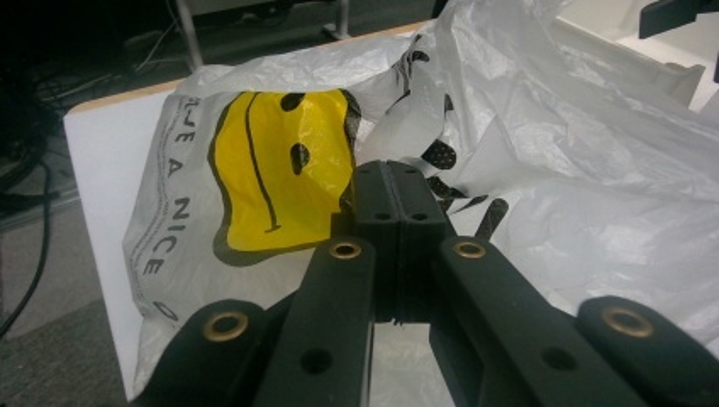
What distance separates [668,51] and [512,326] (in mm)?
618

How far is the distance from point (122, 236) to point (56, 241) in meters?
1.10

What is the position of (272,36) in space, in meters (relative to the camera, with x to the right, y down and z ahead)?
(-0.464, -0.889, 1.949)

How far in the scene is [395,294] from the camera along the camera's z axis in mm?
89

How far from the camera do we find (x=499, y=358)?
0.05 m

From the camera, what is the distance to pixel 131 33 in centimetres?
177.5

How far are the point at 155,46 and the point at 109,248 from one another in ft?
6.15

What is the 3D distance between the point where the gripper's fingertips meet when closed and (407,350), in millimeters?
137

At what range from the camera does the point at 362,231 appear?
8.6cm

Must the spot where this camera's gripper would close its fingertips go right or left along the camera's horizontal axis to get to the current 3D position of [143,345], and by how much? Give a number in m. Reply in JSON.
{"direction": "left", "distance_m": 0.133}

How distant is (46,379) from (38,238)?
45.0 centimetres

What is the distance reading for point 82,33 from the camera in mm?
1365

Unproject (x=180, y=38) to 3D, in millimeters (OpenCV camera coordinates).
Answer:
(-891, -825, 1820)

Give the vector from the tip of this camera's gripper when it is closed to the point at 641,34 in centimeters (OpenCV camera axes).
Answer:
(23.0, -14.5, 19.8)

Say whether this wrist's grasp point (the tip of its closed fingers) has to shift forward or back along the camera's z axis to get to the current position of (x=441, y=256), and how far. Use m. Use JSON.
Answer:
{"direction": "back", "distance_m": 0.035}

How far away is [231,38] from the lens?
190.1cm

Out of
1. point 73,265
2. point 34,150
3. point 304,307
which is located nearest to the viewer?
point 304,307

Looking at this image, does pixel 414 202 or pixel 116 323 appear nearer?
pixel 414 202

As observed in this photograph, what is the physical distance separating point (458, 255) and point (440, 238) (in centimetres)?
1.1

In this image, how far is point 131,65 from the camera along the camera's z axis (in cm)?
164.7

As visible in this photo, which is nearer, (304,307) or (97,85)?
(304,307)

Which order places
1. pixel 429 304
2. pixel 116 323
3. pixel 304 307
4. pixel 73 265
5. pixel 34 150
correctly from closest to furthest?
pixel 304 307 → pixel 429 304 → pixel 116 323 → pixel 73 265 → pixel 34 150

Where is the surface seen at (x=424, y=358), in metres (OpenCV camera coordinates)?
(0.038, 0.091, 0.216)

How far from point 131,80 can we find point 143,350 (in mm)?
1755

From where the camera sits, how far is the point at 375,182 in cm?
10.9

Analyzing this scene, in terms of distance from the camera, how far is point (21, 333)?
0.90 m

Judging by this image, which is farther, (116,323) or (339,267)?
(116,323)
